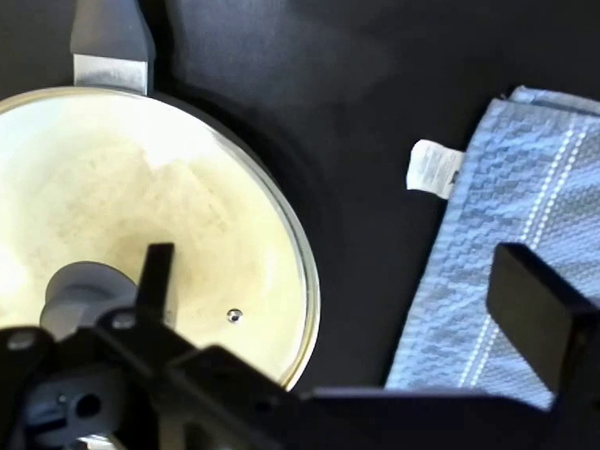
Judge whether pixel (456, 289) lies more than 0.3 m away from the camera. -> yep
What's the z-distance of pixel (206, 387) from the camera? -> 0.088 m
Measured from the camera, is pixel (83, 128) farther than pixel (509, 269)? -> yep
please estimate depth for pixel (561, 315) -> 0.135 m
